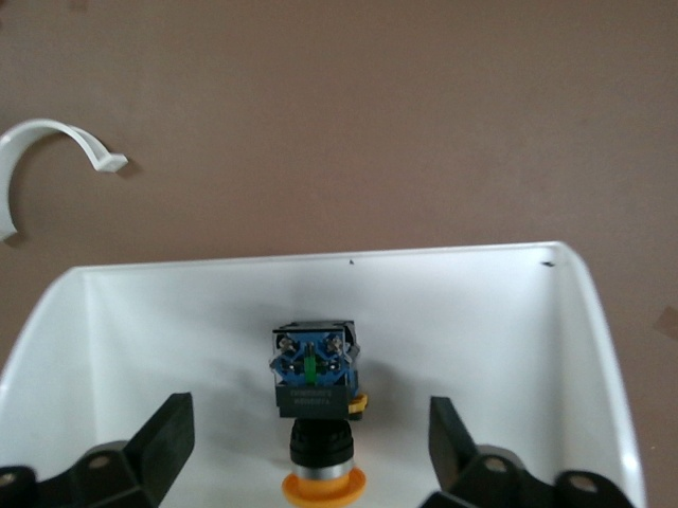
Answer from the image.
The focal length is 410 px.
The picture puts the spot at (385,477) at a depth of 0.221 m.
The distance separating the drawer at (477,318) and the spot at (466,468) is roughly 0.102 m.
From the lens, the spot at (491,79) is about 0.384 m away.
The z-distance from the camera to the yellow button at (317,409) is 0.193 m.
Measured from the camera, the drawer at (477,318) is 0.199 m away.
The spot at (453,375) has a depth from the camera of 0.208 m.
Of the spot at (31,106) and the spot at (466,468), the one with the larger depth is the spot at (31,106).
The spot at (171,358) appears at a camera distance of 0.234 m.
